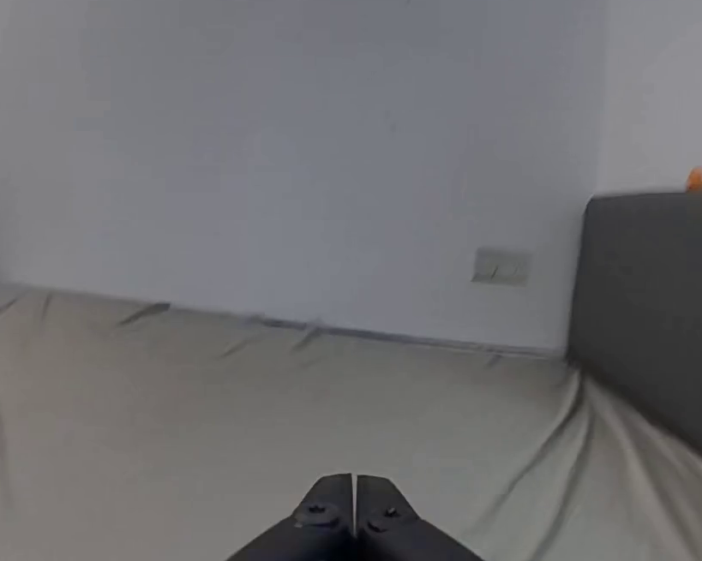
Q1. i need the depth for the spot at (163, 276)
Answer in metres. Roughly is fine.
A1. 1.51 metres from the camera.

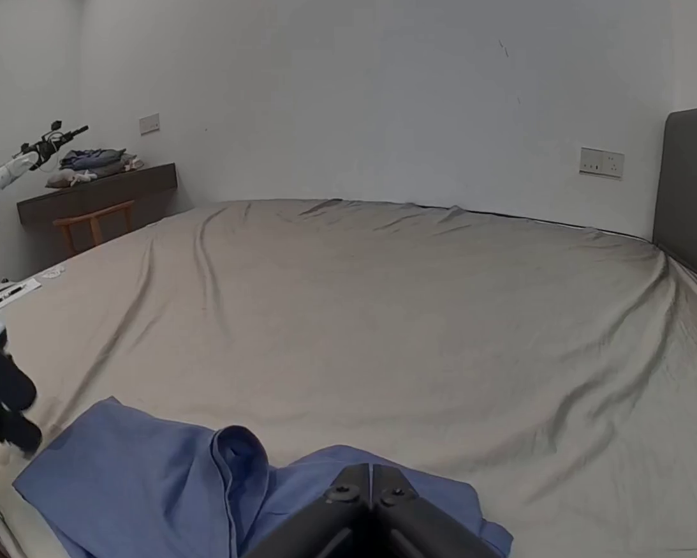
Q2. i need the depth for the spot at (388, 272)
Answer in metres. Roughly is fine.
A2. 0.75 metres from the camera.

